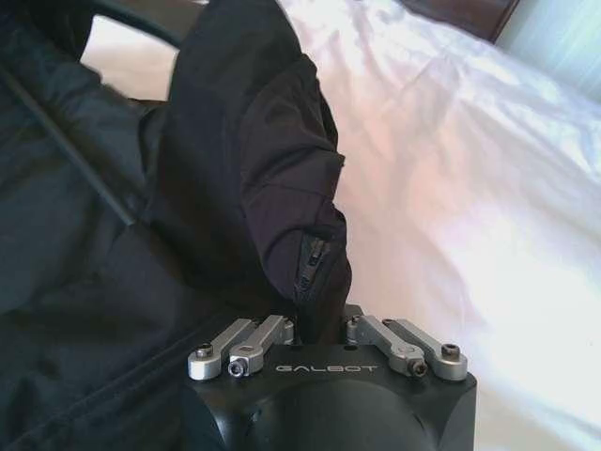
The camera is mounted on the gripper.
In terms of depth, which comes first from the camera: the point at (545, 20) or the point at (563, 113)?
The point at (563, 113).
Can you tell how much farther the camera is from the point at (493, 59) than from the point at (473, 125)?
~17.0 inches.
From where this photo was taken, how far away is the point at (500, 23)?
~88.4 inches.
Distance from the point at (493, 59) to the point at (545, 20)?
~83.3 inches.
